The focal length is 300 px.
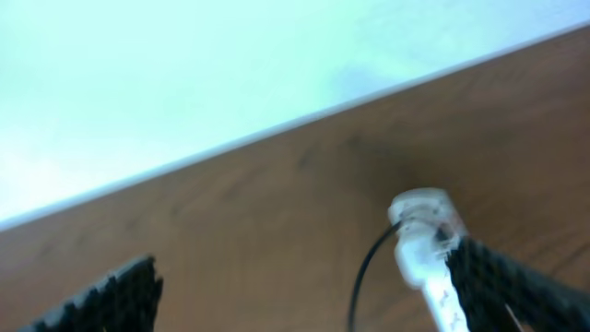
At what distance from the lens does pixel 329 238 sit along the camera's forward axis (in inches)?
16.30

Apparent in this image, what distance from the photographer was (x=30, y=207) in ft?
2.13

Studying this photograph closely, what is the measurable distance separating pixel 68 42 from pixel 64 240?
38.6cm

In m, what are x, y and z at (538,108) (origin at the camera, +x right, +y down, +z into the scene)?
(0.352, -0.080, 0.423)

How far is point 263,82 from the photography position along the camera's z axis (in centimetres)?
47.0

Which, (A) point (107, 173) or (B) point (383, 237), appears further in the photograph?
(A) point (107, 173)

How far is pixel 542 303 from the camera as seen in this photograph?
6.0cm

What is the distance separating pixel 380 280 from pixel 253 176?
0.26 meters

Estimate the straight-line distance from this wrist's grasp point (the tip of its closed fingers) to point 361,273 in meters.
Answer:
0.31

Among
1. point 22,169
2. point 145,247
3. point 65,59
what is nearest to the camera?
point 65,59

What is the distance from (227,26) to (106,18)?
14.7cm

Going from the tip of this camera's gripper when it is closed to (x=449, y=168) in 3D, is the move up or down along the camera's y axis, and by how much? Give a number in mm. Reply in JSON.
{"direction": "up", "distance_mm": 30}

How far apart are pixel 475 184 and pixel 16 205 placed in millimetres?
872

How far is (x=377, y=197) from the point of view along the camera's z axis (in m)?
0.42

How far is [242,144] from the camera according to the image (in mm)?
563

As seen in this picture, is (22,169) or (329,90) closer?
(329,90)

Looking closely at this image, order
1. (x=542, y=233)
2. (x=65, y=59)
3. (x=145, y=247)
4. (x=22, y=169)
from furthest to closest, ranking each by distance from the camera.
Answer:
(x=22, y=169)
(x=145, y=247)
(x=65, y=59)
(x=542, y=233)

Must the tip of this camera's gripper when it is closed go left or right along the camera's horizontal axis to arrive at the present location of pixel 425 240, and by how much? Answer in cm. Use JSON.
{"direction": "right", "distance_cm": 14.2}

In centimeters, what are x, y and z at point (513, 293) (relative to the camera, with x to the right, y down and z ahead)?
(5.0, 2.9, 6.7)

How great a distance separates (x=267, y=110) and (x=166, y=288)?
0.32 m

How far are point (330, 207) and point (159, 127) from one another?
321 millimetres

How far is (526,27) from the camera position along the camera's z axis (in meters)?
0.45

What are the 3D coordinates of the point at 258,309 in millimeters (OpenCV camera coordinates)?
(-44, 190, 390)

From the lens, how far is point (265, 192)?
0.49 m

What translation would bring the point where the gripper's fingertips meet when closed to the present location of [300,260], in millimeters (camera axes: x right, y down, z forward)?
(11, 96, 314)

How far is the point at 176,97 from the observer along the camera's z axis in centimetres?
47.1
